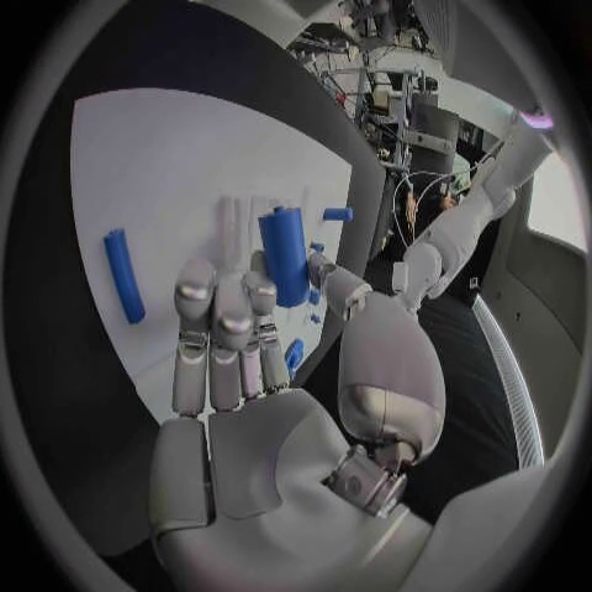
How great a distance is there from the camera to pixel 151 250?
9.2cm

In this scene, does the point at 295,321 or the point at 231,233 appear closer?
the point at 231,233

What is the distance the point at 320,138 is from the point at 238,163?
0.448 ft

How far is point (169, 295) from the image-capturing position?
0.114 m

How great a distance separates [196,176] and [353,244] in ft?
1.393

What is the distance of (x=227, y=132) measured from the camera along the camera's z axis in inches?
4.06

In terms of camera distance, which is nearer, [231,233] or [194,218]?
[194,218]

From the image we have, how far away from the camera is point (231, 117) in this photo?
0.326 ft

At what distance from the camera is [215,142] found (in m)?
0.100

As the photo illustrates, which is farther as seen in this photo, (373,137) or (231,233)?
(373,137)

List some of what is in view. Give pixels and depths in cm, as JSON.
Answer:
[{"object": "blue cylinder", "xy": [285, 253], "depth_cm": 11.8}]

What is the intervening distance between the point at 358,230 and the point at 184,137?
0.456 m

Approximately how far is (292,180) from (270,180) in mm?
36

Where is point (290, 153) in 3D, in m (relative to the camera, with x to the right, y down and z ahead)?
(-0.001, -0.126, 0.160)

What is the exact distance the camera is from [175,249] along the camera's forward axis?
0.108m

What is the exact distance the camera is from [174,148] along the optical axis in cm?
8.0

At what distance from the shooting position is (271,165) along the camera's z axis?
149 millimetres

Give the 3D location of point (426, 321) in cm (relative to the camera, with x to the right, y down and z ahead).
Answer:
(152.3, 23.8, 150.5)
